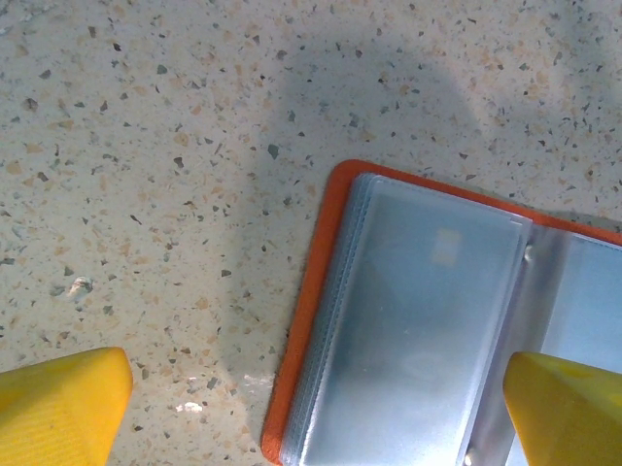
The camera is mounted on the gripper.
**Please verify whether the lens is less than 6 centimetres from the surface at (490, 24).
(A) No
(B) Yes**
A

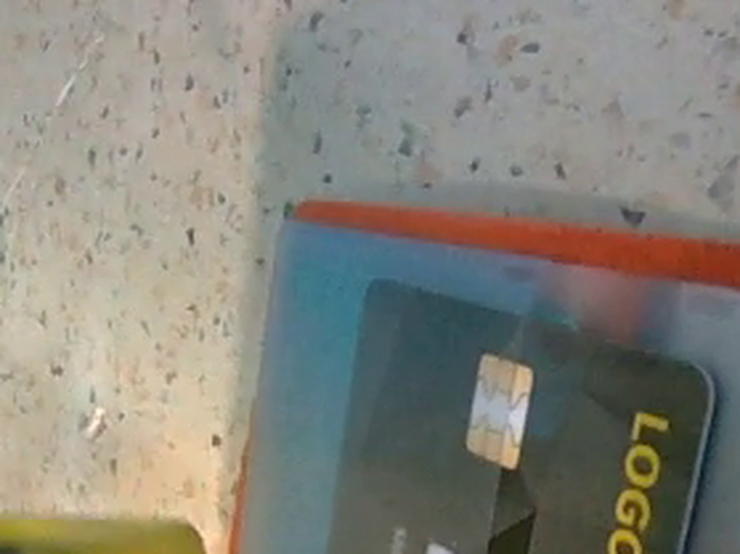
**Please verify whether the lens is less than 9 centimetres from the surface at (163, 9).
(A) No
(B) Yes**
A

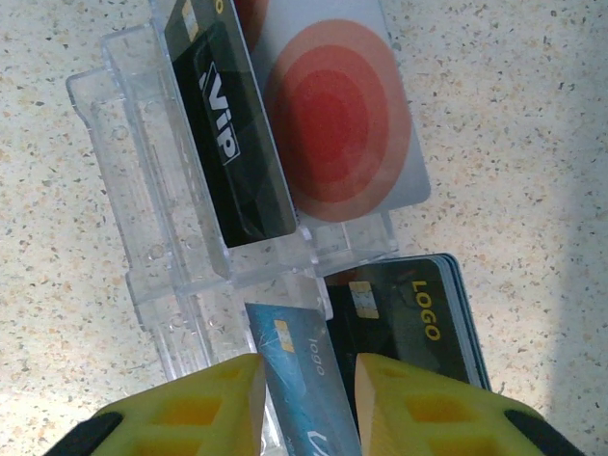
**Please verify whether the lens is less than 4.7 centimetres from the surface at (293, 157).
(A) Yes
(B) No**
B

